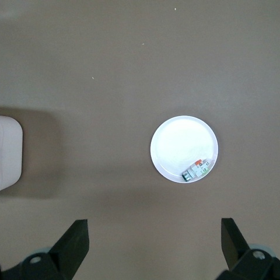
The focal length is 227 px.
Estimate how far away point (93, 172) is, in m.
0.64
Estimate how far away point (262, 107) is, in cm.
62.2
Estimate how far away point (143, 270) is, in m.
0.66
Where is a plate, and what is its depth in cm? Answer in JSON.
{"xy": [177, 143], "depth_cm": 63.0}
